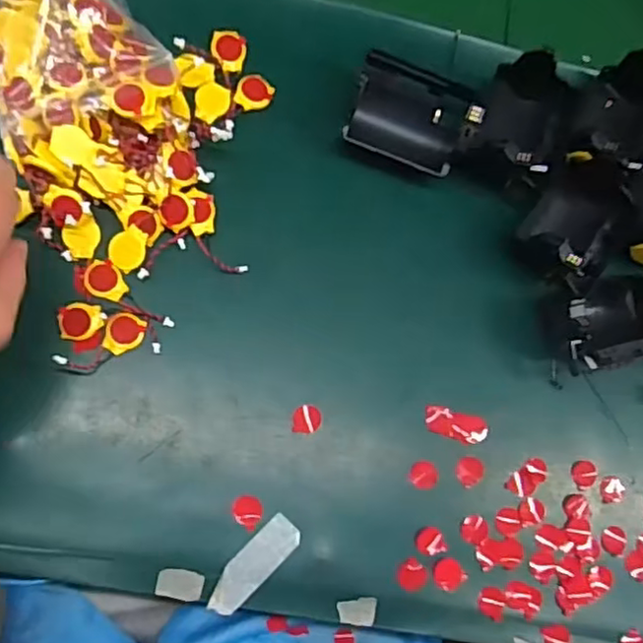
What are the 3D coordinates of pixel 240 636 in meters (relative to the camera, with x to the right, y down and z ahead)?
(-0.063, 0.248, 0.465)

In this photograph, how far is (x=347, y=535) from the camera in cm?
34.4

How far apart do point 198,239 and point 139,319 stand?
2.19 inches

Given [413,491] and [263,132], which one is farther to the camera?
[263,132]

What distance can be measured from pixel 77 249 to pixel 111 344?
0.055m

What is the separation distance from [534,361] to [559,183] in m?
0.109

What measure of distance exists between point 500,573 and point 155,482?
0.658ft

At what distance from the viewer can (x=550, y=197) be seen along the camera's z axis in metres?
0.413

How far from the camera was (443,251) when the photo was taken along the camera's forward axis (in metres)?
0.401

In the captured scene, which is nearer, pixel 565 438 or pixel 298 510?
pixel 298 510

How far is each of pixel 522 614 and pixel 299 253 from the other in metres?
0.241

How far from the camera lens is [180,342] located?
0.351 metres

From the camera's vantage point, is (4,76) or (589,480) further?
(589,480)

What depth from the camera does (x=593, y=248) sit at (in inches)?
16.06

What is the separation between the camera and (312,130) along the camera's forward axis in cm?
40.1

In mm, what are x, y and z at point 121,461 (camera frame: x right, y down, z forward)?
(-108, 77, 328)

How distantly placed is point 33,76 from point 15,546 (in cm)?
24.1

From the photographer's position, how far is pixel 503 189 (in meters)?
0.415

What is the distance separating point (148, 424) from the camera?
0.337 m

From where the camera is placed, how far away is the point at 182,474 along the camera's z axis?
333 millimetres

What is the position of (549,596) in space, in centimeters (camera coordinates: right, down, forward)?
(12.9, 15.9, 35.5)
